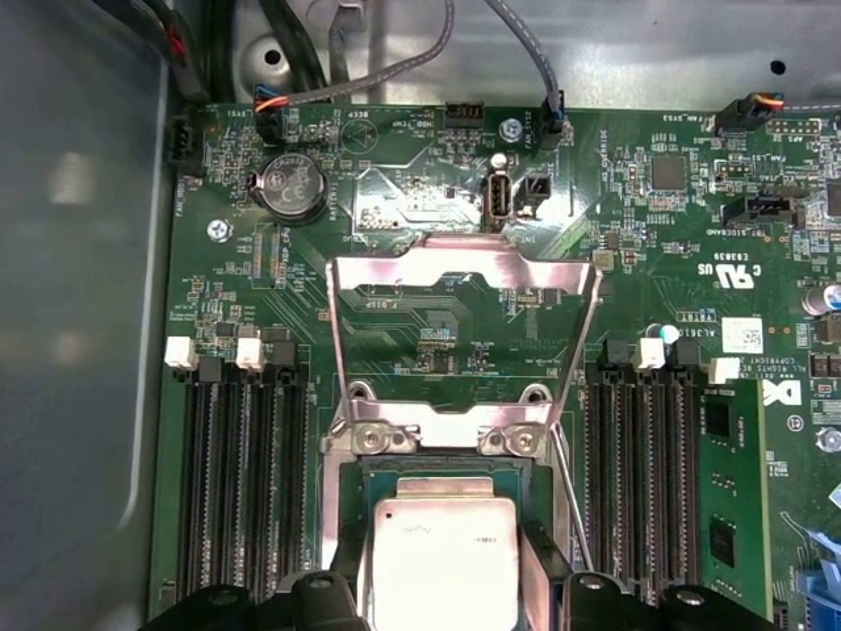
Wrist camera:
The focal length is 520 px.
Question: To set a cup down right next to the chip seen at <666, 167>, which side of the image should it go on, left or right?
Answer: Right

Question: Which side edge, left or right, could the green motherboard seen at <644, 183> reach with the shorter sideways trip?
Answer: Right

